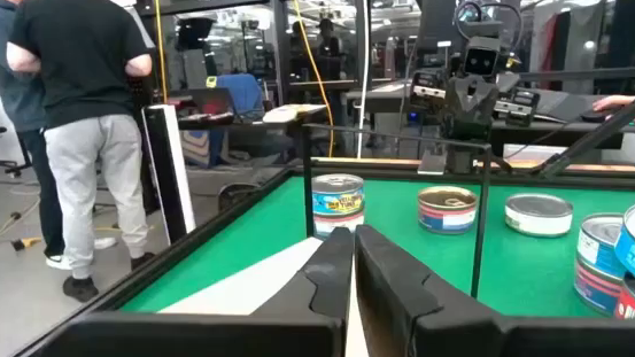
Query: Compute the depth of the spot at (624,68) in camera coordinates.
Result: 2.32 m
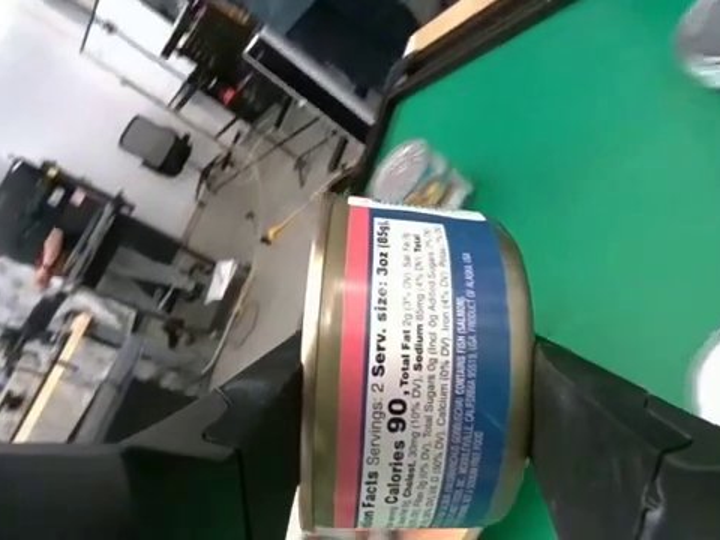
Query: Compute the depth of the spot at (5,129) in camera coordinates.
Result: 3.45 m
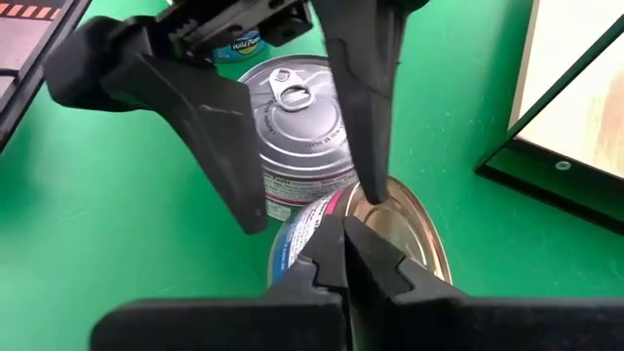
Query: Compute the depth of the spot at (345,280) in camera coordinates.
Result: 0.06 m
